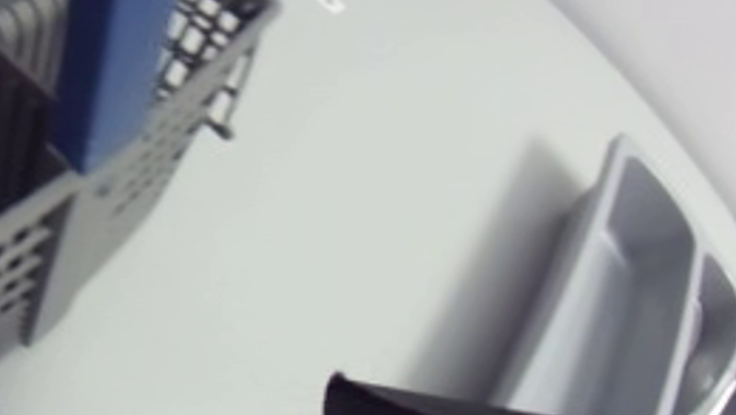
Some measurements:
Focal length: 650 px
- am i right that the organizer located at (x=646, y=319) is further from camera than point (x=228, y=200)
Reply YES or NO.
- YES
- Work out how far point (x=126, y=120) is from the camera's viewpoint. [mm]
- 126 mm
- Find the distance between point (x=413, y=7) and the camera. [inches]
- 17.2 in
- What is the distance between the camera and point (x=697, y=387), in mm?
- 365 mm
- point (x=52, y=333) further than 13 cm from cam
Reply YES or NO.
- YES
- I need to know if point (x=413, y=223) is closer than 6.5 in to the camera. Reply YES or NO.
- NO
